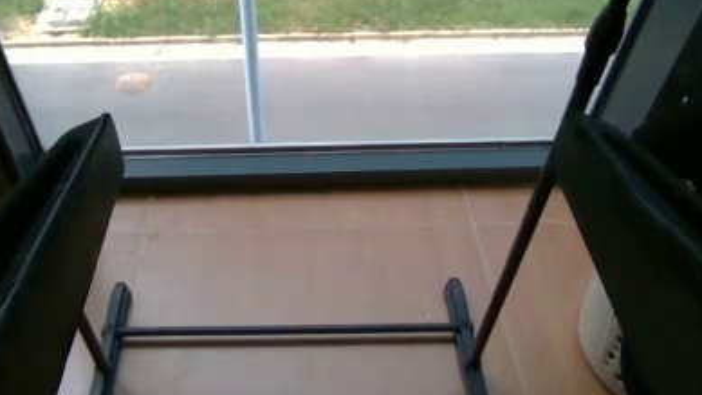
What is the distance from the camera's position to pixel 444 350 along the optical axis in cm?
129.0

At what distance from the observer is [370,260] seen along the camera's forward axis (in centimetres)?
143.1

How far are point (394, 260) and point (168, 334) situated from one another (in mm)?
543

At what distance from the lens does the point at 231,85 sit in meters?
1.478

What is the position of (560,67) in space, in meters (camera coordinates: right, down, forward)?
(0.528, -0.332, 1.526)

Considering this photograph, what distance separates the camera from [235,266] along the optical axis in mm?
1401

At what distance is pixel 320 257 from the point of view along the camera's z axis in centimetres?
143.2

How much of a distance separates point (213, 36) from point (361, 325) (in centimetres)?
74.9

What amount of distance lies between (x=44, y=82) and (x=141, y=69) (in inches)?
10.14

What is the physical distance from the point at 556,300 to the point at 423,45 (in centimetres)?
66.5

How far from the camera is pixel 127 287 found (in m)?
1.341

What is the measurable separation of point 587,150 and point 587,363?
1198 mm

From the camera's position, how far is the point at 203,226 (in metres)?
1.476

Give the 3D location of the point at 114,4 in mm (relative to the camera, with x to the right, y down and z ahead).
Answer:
(-535, -437, 1267)

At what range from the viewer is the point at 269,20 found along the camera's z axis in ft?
4.404

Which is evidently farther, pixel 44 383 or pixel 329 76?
pixel 329 76

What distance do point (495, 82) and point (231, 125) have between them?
705 mm

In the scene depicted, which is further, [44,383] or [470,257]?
[470,257]

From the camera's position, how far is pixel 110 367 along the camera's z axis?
3.937 ft

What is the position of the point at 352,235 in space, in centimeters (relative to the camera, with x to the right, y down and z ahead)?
(0.2, 9.2, 147.8)
